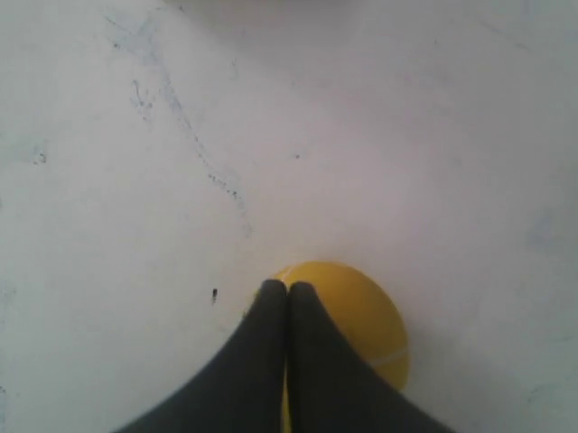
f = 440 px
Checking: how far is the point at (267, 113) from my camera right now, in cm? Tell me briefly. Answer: It's about 19.2 centimetres away.
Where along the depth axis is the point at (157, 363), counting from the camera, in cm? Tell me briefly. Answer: I'd estimate 18.8 centimetres.
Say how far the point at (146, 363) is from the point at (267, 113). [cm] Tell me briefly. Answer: The distance is about 11.8 centimetres.
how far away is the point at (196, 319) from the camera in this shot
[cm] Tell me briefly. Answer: It's 18.9 centimetres away.
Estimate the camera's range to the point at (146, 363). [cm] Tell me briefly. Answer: 18.8 centimetres or so.
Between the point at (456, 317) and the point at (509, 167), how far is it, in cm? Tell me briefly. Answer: Close to 6.7 centimetres.
